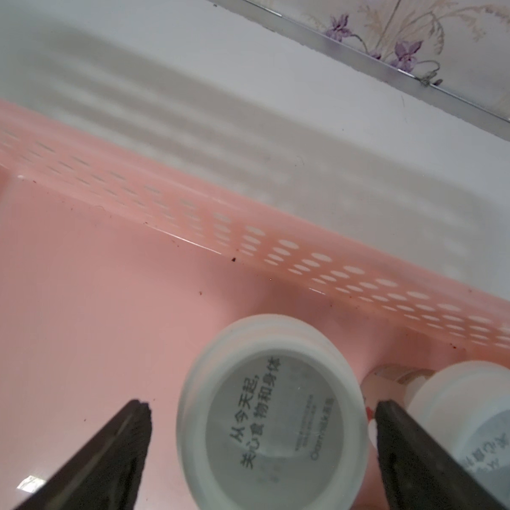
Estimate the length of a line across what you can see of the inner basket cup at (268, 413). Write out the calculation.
True size ~ 6.5 cm
Endpoints: (178, 413), (364, 413)
Size in the image = 364 - 178 = 186 px
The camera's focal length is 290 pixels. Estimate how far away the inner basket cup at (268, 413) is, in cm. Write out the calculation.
Distance = focal length * true size / size in the image = 290 * 6.5 / 186 = 10.1 cm
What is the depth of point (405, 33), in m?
0.224
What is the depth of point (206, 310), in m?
0.176
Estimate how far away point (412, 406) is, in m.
0.115
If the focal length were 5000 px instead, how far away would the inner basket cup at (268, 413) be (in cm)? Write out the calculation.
Distance = focal length * true size / size in the image = 5000 * 6.5 / 186 = 174.7 cm
